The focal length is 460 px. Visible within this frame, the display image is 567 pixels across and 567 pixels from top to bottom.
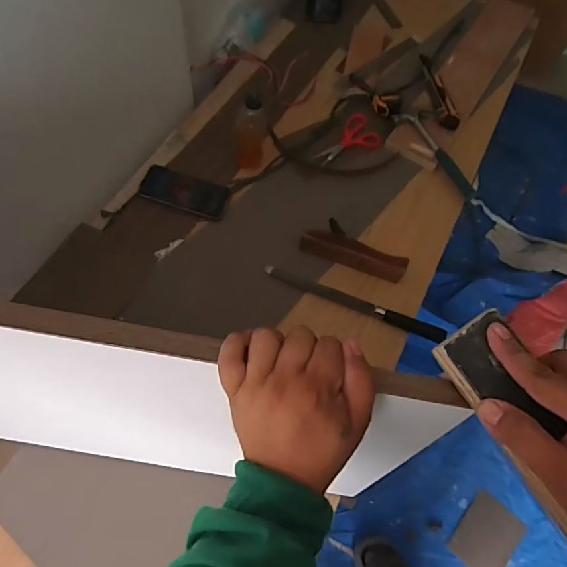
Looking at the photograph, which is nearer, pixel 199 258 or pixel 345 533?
pixel 199 258

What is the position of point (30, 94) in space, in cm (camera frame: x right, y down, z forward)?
(-39.4, -29.5, 72.9)

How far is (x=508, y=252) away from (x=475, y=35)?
2.417ft

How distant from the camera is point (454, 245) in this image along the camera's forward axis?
5.120 feet

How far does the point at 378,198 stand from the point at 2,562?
34.14 inches

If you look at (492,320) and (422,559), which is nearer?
(492,320)

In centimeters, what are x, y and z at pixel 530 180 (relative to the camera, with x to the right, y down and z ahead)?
(93.9, -39.3, 176.4)

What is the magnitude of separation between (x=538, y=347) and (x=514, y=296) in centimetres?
17.7

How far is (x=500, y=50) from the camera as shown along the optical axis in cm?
117.5

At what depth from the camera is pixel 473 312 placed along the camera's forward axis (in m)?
1.579

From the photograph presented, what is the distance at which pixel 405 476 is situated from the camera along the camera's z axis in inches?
50.42

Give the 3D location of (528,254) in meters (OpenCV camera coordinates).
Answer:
(0.843, -0.098, 1.594)

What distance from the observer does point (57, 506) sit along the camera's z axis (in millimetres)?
626

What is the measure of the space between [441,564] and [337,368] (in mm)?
1165

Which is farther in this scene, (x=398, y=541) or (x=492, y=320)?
(x=398, y=541)

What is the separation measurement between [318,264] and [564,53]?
2.085 m

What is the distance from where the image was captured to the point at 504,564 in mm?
1164

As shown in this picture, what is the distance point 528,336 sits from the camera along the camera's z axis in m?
1.482

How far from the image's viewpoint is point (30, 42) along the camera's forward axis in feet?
2.336

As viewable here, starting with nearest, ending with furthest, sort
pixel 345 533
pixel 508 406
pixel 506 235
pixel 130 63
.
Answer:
pixel 508 406 < pixel 130 63 < pixel 345 533 < pixel 506 235

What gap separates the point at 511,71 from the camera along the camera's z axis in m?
1.151

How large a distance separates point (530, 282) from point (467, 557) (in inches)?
33.54

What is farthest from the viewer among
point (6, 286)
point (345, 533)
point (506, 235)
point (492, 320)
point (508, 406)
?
point (506, 235)
